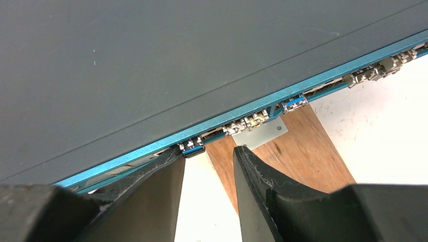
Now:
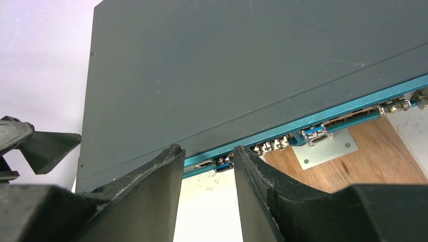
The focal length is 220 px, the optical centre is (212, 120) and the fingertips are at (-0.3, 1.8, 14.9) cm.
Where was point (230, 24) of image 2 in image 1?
out of view
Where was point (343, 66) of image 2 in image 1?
[320, 35]
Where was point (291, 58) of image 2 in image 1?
[267, 25]
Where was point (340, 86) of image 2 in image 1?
[320, 55]
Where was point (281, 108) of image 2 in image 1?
[262, 78]
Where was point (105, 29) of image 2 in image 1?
out of view
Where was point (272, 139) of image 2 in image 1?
[252, 113]
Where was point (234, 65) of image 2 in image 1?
[200, 31]
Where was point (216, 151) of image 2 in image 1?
[187, 132]
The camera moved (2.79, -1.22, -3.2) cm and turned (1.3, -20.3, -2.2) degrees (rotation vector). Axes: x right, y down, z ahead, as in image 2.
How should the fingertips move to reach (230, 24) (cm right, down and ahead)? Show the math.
Match in image 1: out of view, so can't triangulate
Depth: about 18.9 cm
Right of the camera = (x - centre x) * depth / focal length = (230 - 212) * 18.9 / 220 = 1.5 cm
Down from the camera = (y - centre y) * depth / focal length = (24 - 120) * 18.9 / 220 = -8.2 cm
Offset = (right, down, depth) - fingertips = (1.5, -8.2, 18.9) - (-0.3, 1.8, 14.9) = (1.8, -10.0, 4.0) cm
Would closing now pinch that exact spot? no
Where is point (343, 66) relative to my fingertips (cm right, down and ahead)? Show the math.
Match in image 1: (320, 35)
Lens distortion: small
Without the rotation = (320, 35) rotated by (-1.3, 20.3, 2.2) degrees = (446, 23)
Shift in x = 446 - 343 = 103 px
Pixels from centre = 446 - 212 = 234 px
Depth = (focal length * move right - pixels from centre * move ahead) / shift = (220 * 2.79 - 234 * (-3.2)) / 103 = (613.8 - (-748.8)) / 103 = 1362.6 / 103 = 13.2 cm
Right of the camera: about 8.0 cm
Down from the camera: about -3.3 cm
Offset = (right, down, depth) - fingertips = (8.0, -3.3, 13.2) - (-0.3, 1.8, 14.9) = (8.3, -5.1, -1.7) cm
Would closing now pinch that exact spot? no
